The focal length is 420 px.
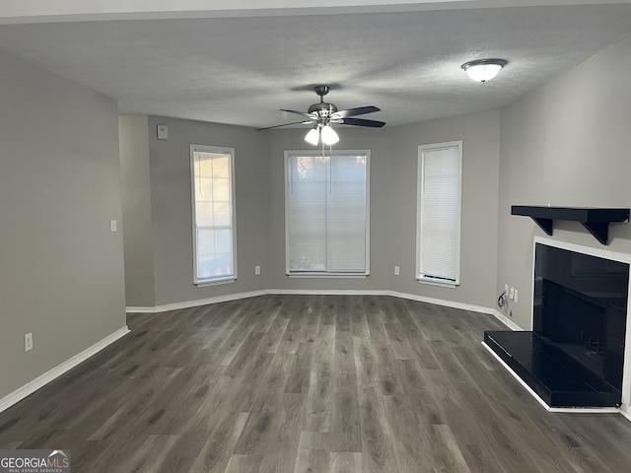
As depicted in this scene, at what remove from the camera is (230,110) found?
4.82 metres

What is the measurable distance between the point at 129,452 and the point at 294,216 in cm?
421

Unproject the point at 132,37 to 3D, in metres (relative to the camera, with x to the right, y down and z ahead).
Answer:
(-1.15, -1.24, 2.61)

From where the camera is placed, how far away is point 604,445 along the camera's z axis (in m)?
2.40

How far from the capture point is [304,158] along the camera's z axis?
20.1 ft

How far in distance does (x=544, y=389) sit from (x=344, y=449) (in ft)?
4.99

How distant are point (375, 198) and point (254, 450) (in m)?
4.27

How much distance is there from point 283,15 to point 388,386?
2624 millimetres

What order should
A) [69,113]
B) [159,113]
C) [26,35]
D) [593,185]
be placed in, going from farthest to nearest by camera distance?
[159,113] > [69,113] > [593,185] > [26,35]

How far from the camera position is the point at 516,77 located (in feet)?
11.7

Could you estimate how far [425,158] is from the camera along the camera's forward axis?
5652mm

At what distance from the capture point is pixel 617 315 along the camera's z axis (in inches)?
110

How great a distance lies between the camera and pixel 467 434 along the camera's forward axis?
8.32 feet

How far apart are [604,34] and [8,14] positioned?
3462 mm

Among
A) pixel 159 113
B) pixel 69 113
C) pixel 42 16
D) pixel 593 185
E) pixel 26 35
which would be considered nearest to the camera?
pixel 42 16

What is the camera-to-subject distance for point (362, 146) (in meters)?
6.00

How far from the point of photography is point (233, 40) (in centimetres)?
268

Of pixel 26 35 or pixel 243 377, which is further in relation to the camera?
pixel 243 377

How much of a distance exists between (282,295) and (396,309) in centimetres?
176

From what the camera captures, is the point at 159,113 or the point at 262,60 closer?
the point at 262,60

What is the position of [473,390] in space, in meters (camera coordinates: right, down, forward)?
(1.18, 1.15, 3.10)

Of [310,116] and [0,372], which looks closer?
[0,372]

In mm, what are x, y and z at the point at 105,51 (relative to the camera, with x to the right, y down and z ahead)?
(-1448, -1272, 2863)
